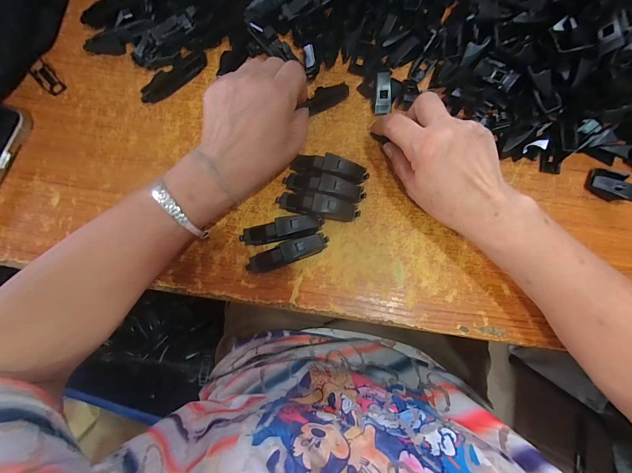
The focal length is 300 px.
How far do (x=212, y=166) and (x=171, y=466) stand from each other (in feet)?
0.779

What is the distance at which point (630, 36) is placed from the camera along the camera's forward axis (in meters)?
0.268

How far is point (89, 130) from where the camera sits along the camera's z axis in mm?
323

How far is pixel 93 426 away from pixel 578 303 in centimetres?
74.7

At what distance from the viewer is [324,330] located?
16.71 inches

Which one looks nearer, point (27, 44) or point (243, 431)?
point (243, 431)

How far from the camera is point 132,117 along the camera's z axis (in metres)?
0.328

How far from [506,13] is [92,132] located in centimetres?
43.9

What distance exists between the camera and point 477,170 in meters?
0.246

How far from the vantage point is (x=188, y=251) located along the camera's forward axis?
0.300m

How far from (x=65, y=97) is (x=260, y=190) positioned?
9.46 inches

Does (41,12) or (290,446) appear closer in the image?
(290,446)

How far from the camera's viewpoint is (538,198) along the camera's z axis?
31.3 cm

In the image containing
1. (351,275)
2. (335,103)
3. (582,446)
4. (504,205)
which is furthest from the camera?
(582,446)

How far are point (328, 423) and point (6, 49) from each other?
1.598 feet

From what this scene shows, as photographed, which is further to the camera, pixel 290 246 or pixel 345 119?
pixel 345 119

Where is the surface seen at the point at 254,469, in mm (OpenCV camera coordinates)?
(-41, 156, 202)

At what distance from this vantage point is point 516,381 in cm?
84.5

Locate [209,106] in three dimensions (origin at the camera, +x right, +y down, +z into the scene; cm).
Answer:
(-9.0, -10.9, 25.4)

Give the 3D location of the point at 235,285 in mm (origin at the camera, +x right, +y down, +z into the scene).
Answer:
(-78, 48, 296)

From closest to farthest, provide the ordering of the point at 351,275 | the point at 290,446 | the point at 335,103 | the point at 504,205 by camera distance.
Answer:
the point at 290,446, the point at 504,205, the point at 351,275, the point at 335,103

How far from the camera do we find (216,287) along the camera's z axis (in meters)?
0.294

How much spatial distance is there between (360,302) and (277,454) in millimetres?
141
